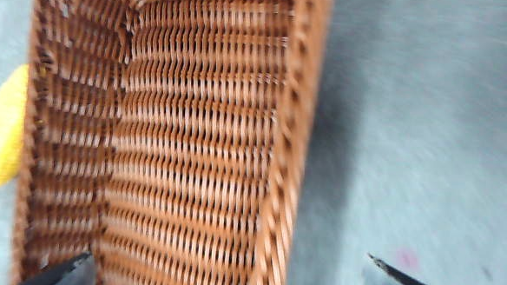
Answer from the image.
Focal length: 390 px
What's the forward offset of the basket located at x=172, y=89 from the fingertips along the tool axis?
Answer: 150 mm along the approach axis.
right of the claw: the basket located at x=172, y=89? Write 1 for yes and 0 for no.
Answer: 0
